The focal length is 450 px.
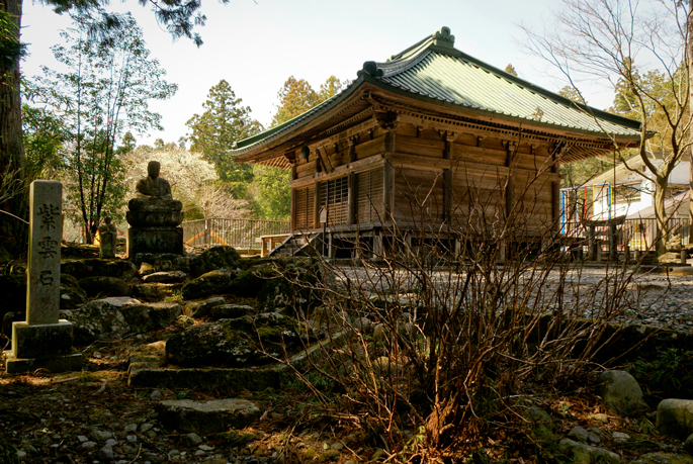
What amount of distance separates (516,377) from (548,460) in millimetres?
445

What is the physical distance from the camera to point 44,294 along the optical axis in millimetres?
4281

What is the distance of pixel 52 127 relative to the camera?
35.5ft

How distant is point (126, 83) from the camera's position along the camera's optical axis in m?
12.5

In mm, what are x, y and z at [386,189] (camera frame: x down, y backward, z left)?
(-1035, -11055, -986)

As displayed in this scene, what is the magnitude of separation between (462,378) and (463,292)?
0.44m

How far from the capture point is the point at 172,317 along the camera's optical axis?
218 inches

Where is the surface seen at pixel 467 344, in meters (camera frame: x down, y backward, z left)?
(0.58, -2.34, -0.63)

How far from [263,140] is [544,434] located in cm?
1253

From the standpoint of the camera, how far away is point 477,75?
1418cm

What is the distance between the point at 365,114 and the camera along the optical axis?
10.8 metres

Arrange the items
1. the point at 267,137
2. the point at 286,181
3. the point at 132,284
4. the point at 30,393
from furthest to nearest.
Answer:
the point at 286,181 → the point at 267,137 → the point at 132,284 → the point at 30,393

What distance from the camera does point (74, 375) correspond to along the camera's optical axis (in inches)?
155

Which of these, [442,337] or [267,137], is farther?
[267,137]

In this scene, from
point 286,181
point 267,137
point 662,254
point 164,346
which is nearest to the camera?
point 164,346

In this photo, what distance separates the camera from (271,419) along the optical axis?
2996 mm

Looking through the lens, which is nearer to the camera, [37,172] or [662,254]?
[37,172]

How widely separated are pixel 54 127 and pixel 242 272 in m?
7.46

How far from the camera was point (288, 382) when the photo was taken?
367 cm

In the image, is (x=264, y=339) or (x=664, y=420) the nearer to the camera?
(x=664, y=420)

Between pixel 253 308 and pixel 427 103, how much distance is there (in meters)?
6.36

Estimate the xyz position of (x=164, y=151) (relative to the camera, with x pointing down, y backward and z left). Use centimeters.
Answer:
(-623, -3491, 1401)

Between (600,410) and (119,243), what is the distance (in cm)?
1447
